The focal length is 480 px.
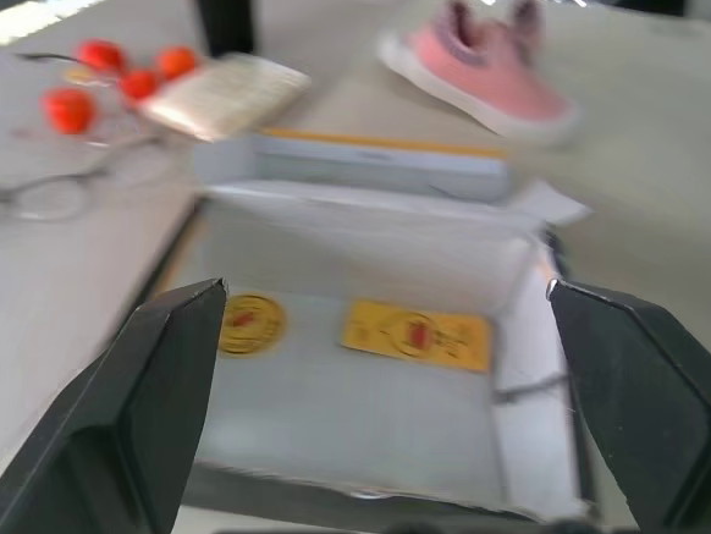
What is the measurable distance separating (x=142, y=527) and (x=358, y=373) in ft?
0.568

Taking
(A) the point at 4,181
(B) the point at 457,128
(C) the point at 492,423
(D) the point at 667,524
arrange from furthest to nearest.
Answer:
(B) the point at 457,128 > (A) the point at 4,181 > (C) the point at 492,423 > (D) the point at 667,524

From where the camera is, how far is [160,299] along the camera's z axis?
7.9 centimetres

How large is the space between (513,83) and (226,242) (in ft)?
0.885

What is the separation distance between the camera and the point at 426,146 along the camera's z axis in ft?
1.075

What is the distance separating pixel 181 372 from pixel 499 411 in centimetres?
18.4

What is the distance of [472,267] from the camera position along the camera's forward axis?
23.7 cm

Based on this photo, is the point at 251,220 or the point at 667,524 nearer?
the point at 667,524

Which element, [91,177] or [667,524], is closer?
[667,524]

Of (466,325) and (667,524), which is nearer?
(667,524)

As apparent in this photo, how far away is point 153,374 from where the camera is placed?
0.065m

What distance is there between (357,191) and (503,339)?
106mm

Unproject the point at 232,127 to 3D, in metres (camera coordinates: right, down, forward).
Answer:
(-0.092, -0.104, 0.358)

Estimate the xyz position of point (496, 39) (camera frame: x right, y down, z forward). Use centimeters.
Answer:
(11.9, -19.3, 40.7)

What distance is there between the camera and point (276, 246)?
0.240 m

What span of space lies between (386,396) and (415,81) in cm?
30.8

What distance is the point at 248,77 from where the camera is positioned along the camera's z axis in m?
0.400

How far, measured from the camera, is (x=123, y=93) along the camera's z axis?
0.375m

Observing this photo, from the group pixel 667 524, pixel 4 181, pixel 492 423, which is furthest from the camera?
pixel 4 181

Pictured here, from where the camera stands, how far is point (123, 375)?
0.062 meters

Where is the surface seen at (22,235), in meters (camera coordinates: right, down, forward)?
(-0.203, -0.019, 0.287)

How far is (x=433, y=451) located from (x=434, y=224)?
0.102 meters

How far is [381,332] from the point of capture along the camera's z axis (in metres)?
0.250
